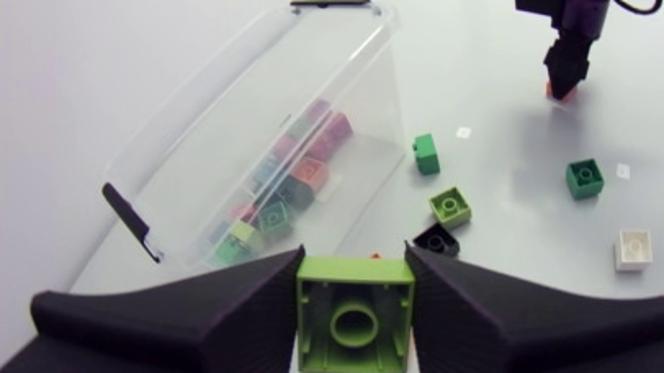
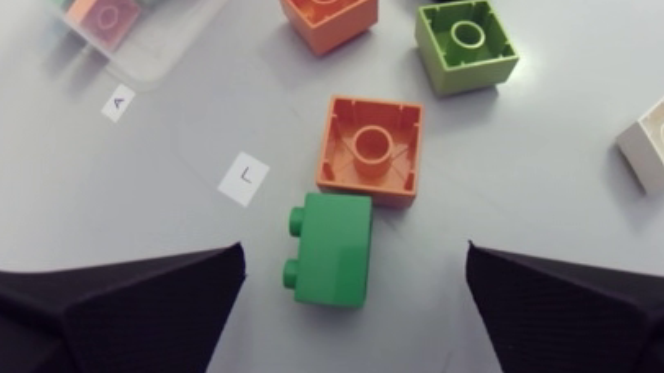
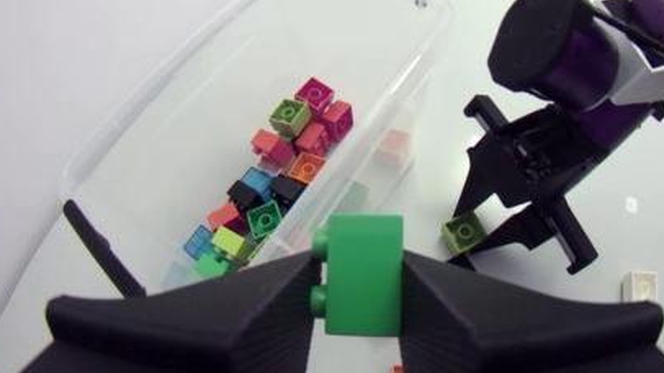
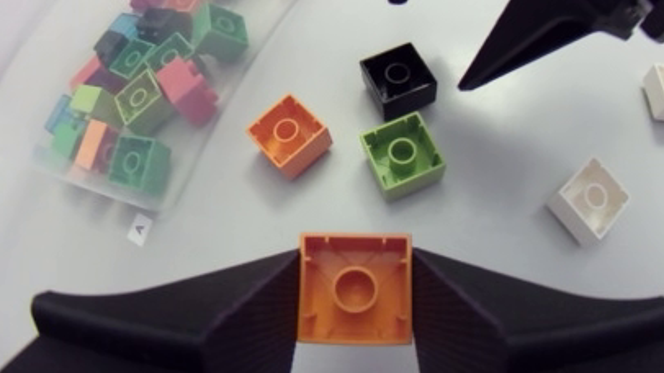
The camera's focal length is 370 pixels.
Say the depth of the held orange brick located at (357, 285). ~10.2 cm
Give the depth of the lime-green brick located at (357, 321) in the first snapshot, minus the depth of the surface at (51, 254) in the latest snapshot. -11.1 cm
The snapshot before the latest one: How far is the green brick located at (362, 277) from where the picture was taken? ~9.8 cm
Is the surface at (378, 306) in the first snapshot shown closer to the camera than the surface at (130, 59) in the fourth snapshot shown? yes
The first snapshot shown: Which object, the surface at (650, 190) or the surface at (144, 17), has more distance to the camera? the surface at (144, 17)
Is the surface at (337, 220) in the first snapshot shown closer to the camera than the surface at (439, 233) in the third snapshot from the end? no
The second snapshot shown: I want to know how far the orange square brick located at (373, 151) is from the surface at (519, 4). ~11.3 cm
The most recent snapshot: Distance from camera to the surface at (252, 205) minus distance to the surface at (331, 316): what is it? ~9.9 cm
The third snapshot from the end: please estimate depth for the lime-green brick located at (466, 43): ~13.3 cm
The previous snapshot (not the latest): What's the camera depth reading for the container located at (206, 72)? ~29.7 cm
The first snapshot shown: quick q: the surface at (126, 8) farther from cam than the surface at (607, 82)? yes
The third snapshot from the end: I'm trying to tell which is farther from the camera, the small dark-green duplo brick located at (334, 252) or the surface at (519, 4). the surface at (519, 4)
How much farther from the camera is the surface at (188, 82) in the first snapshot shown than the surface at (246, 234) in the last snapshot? 16.1 cm
